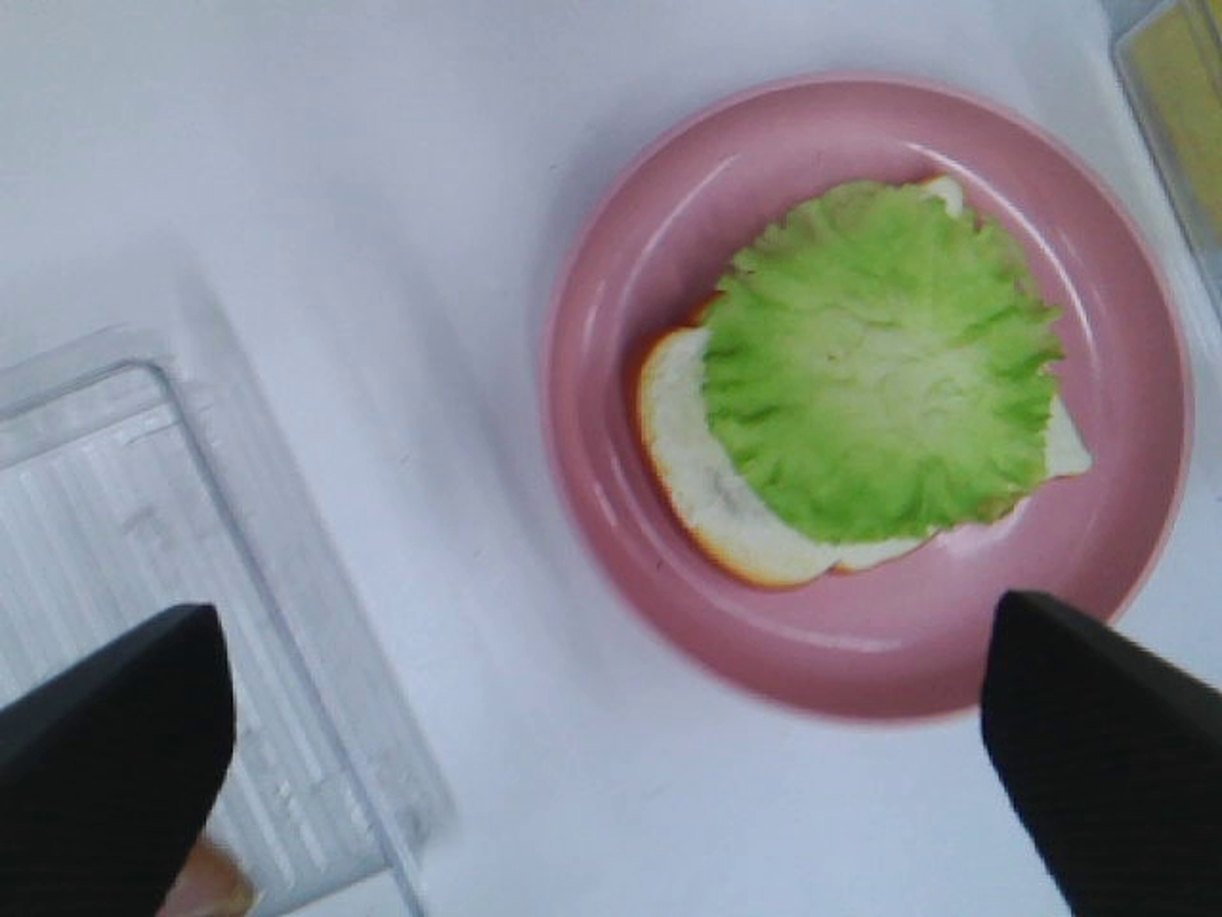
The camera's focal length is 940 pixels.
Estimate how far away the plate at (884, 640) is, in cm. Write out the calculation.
Real size ≈ 19.6 cm
Edges: (598, 556), (1130, 225)
Apparent size = √((1130 − 598)² + (556 − 225)²) = 627 px
Depth = focal length × real size / apparent size = 940 × 19.6 / 627 = 29.4 cm
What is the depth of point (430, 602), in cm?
31.9
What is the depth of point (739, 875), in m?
0.326
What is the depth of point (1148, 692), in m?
0.092
